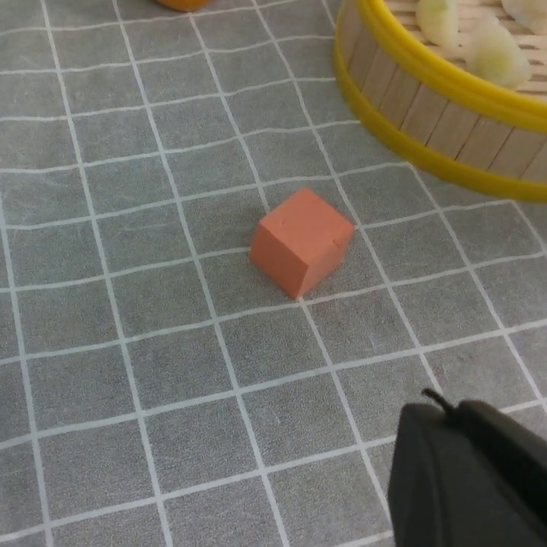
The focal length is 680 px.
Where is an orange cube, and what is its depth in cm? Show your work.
Pixel: (301, 241)
Edge pixels: (267, 275), (334, 208)
Size in pixels = sqrt((334 - 267)^2 + (275 - 208)^2) = 95 px
True size ≈ 4.7 cm
Depth = focal length * true size / size in pixels = 680 * 4.7 / 95 = 33.6 cm
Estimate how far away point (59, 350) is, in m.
0.328
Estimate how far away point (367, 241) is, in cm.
37.6
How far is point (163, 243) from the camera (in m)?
0.366
